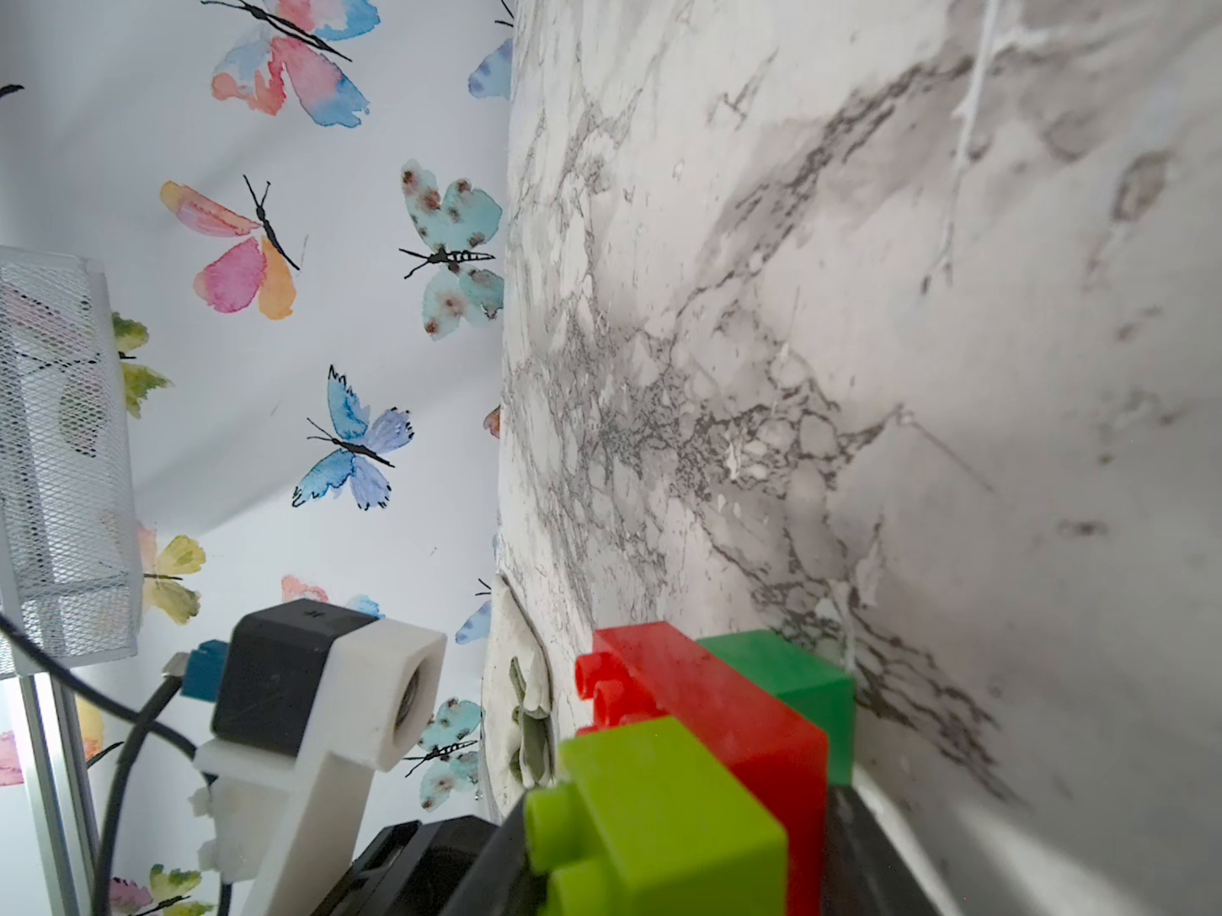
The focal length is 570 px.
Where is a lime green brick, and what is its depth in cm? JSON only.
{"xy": [661, 850], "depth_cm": 6.2}
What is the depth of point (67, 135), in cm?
47.0
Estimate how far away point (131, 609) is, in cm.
58.3
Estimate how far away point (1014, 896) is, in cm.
8.0
